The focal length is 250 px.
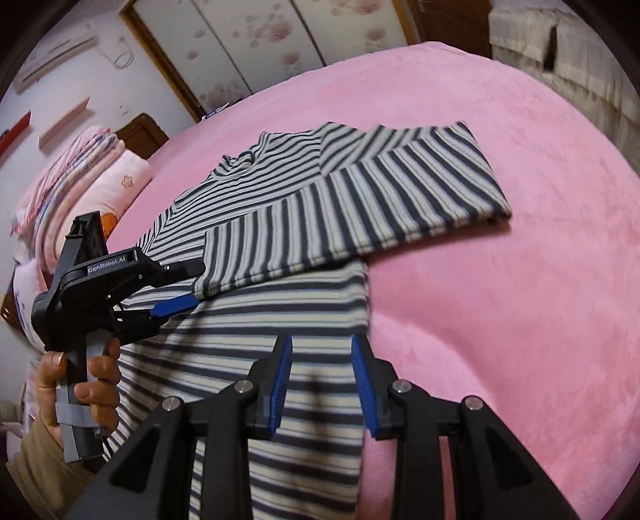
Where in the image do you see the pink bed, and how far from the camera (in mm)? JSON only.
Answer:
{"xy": [500, 300], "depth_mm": 126}

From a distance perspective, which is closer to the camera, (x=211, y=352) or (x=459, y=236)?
(x=459, y=236)

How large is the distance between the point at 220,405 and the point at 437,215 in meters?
0.168

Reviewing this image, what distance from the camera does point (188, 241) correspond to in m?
0.310

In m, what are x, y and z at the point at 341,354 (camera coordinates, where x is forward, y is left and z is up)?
(0.149, -0.013, -0.049)

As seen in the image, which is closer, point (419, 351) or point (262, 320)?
point (419, 351)

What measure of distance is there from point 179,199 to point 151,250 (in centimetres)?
13.6

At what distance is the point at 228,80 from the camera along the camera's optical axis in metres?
1.533

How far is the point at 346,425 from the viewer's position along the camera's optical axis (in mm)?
122

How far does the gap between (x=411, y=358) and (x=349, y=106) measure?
1.472 ft

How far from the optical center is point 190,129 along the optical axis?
130.8cm

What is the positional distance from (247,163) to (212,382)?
33.8 cm

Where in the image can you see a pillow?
[119,183]

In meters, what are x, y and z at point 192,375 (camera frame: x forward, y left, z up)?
(0.184, 0.115, -0.088)

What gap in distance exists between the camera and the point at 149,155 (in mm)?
1339

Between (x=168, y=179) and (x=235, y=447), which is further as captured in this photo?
(x=168, y=179)

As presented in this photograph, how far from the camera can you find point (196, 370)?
0.609 feet

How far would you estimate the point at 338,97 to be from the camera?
17.93 inches

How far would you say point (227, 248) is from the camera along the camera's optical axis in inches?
10.06
